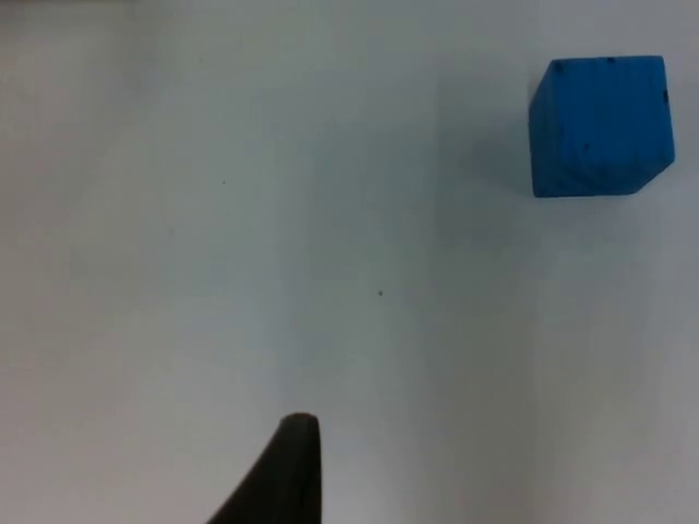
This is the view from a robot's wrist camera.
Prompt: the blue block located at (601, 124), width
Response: 6.7 cm, roughly.

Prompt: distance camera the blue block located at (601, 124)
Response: Maybe 28.9 cm.

